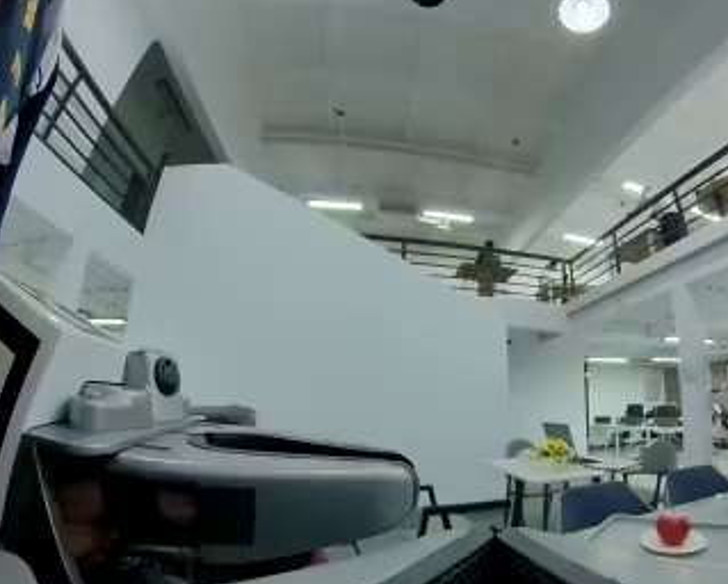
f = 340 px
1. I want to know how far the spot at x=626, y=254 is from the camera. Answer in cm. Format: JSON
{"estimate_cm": 376}
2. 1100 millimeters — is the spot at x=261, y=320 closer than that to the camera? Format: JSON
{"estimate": false}
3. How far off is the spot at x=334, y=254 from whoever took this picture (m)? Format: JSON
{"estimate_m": 2.90}
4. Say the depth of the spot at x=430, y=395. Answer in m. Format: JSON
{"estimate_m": 2.85}
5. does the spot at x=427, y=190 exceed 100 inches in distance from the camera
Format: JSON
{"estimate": true}
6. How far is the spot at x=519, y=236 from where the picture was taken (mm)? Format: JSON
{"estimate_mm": 6755}
